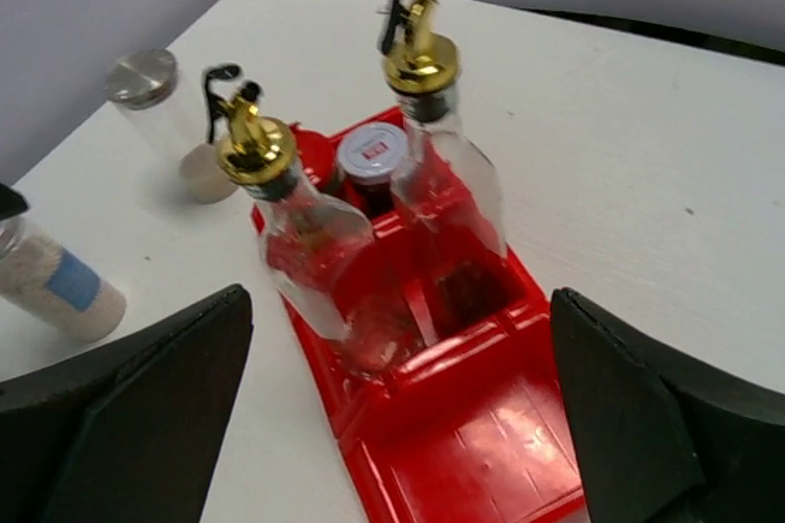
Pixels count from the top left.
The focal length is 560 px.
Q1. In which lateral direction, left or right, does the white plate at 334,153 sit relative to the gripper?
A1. The camera can't see the white plate from here.

